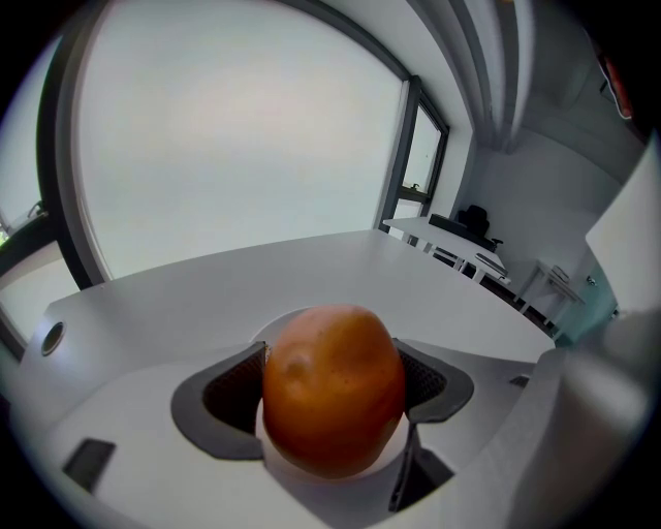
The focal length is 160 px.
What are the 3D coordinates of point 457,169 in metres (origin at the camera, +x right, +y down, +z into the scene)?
(1.310, -0.978, 1.195)

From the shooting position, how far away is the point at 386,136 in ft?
2.679

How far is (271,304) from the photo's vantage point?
20.6cm

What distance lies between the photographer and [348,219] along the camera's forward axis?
99.9 centimetres

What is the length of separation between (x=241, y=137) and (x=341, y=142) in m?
0.481

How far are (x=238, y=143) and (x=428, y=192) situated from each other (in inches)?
70.97

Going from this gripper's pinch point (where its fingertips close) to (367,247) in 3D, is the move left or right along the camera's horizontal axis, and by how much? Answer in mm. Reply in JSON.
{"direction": "right", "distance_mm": 88}

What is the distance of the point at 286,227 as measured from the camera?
74.2 centimetres

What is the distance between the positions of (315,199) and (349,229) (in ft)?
1.228

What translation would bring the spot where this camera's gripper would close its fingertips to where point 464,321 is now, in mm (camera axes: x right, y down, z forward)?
(224, 46, 101)

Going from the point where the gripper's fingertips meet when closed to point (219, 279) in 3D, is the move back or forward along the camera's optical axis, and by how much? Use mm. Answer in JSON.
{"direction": "forward", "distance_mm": 117}

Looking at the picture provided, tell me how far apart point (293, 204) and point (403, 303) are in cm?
64.8

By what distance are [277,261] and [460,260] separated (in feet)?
2.356

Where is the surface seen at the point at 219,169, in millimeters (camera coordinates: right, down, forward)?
(-389, -334, 431)

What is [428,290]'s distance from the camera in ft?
0.901

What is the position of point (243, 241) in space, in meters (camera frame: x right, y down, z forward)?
(-0.381, -0.102, 0.630)

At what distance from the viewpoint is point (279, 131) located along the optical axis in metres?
0.483

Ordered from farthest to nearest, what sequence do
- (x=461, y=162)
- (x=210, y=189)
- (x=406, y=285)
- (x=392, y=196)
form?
(x=461, y=162) → (x=392, y=196) → (x=210, y=189) → (x=406, y=285)

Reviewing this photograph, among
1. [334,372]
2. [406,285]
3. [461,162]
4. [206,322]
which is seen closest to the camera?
[334,372]

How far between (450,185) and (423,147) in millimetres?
551

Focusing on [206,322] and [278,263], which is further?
[278,263]

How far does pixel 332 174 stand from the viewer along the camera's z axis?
0.742m

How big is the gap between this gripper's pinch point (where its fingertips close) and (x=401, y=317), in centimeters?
14.5

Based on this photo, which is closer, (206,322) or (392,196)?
(206,322)

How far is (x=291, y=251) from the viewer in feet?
1.078

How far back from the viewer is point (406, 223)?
745 millimetres

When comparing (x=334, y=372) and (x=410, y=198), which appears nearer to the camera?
(x=334, y=372)
